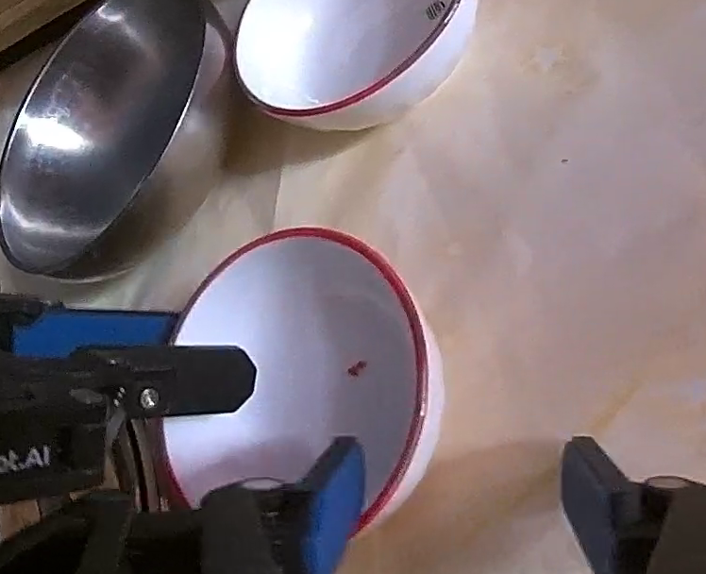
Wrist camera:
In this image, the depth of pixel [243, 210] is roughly 25 cm.
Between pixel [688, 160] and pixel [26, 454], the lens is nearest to pixel [26, 454].
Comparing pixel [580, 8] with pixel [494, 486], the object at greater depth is pixel [580, 8].
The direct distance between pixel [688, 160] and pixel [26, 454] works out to 17 cm.
